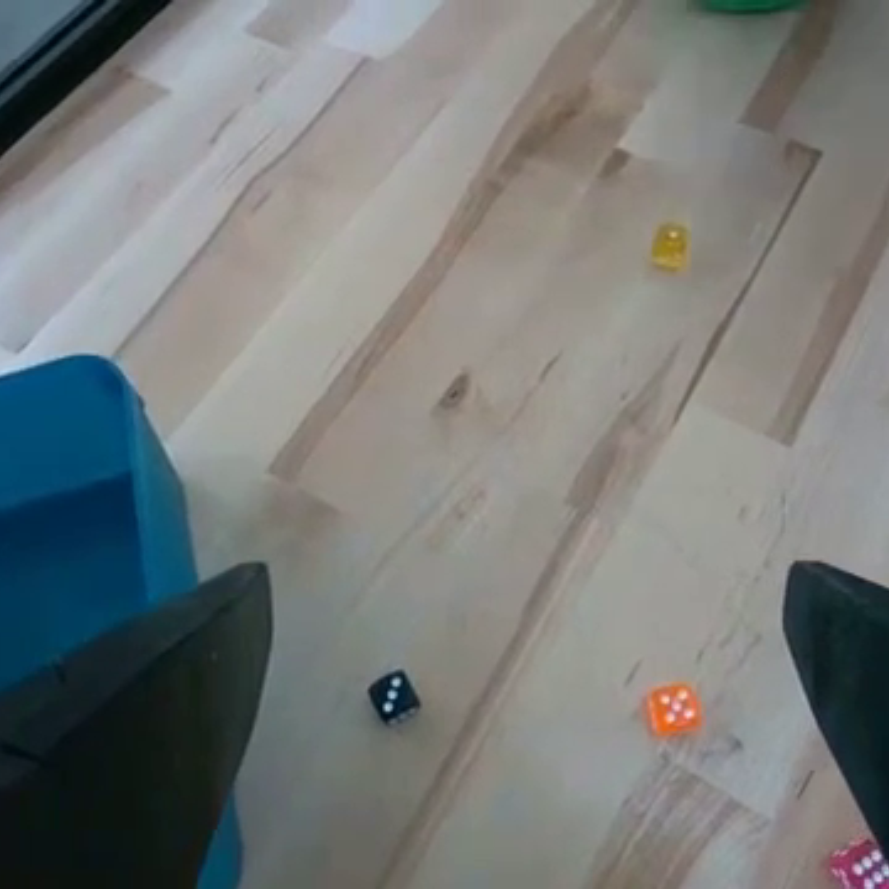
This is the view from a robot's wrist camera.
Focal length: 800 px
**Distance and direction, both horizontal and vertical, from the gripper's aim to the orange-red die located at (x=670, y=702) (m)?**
0.059m to the right and 0.115m down, roughly.

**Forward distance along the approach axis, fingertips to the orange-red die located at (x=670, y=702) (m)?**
Looks like 0.127m.

